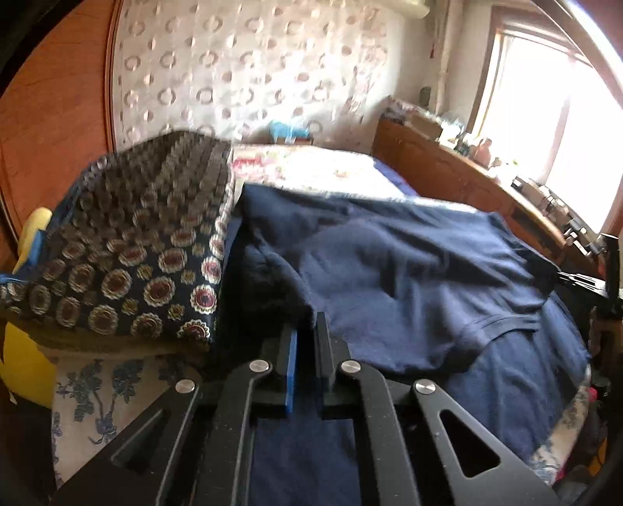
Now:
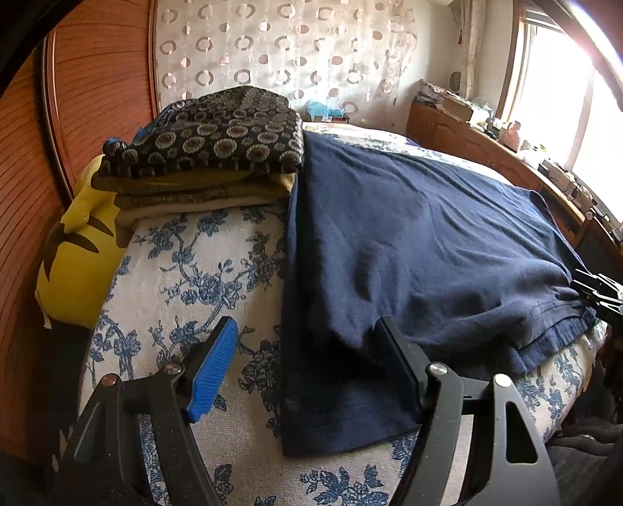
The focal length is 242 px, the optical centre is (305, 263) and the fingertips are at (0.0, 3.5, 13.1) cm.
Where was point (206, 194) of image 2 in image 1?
[111, 347]
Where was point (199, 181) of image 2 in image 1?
[97, 338]
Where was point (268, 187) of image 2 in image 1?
[175, 343]
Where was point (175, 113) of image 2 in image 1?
[81, 191]
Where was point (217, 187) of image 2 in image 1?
[121, 342]
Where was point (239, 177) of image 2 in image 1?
[136, 337]
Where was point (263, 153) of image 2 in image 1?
[153, 327]
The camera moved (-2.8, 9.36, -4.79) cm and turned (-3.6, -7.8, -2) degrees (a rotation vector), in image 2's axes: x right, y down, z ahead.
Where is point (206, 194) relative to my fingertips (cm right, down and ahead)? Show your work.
Match in image 1: (111, 347)
Lens distortion: too large to triangulate
Estimated depth ≈ 17.1 cm
Right of the camera ≈ -7.7 cm
Down from the camera ≈ -5.4 cm
Offset = (right, down, depth) - fingertips = (-7.7, -5.4, 17.1) - (0.0, 3.5, 13.1) = (-7.7, -8.9, 4.0) cm
Between the fingers? no
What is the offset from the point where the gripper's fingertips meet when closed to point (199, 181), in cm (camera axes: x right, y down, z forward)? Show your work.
Match in image 1: (97, 338)
Lens distortion: too large to triangulate
Estimated depth ≈ 15.7 cm
Right of the camera ≈ -7.7 cm
Down from the camera ≈ -5.9 cm
Offset = (right, down, depth) - fingertips = (-7.7, -5.9, 15.7) - (0.0, 3.5, 13.1) = (-7.7, -9.4, 2.6) cm
Between the fingers? no
